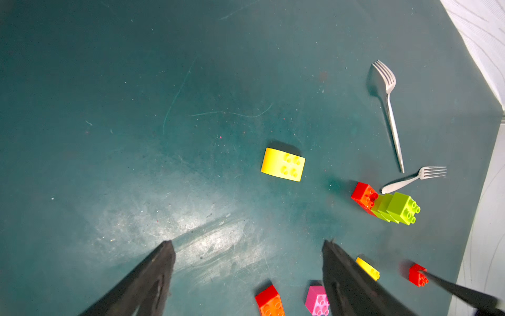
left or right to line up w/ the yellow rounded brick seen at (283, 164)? Right, I think.
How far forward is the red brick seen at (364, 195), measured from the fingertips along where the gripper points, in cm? Approx. 17.7 cm.
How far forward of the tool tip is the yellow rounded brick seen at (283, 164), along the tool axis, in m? 0.139 m along the approach axis.
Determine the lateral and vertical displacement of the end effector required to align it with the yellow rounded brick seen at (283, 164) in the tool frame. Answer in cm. It's 4.4 cm to the right and 2.9 cm down in the gripper's frame.
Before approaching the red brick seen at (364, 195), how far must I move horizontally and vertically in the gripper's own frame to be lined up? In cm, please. The alignment correction needed for the red brick seen at (364, 195) in the tool frame is 19.7 cm to the right and 11.1 cm down.
